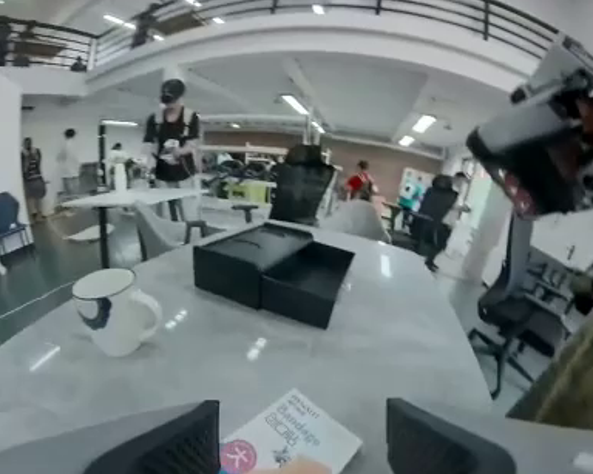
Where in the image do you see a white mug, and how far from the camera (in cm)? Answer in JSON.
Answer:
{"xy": [118, 312], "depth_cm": 21.5}

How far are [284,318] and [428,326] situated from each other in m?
0.273

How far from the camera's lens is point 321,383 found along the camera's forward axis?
238 mm

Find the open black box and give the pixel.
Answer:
(274, 272)

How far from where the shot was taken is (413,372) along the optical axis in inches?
10.28

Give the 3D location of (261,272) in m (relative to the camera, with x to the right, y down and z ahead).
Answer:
(-0.055, 0.055, 0.361)

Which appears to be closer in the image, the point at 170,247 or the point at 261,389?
the point at 261,389

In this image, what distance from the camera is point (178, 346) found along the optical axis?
269mm

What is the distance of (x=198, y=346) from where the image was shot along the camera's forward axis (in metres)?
0.274

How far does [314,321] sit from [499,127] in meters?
0.323

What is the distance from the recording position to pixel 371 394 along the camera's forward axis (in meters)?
0.225

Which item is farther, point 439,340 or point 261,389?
point 439,340

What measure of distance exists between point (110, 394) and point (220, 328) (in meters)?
0.169

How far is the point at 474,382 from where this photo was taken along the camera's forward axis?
24.2 cm

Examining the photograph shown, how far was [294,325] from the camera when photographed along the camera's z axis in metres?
0.344

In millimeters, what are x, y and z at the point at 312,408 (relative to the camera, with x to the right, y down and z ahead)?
(15, 167, 187)

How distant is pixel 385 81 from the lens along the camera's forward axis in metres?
3.717

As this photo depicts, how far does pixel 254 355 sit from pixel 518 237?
1.596 meters

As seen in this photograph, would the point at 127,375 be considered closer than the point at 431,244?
Yes
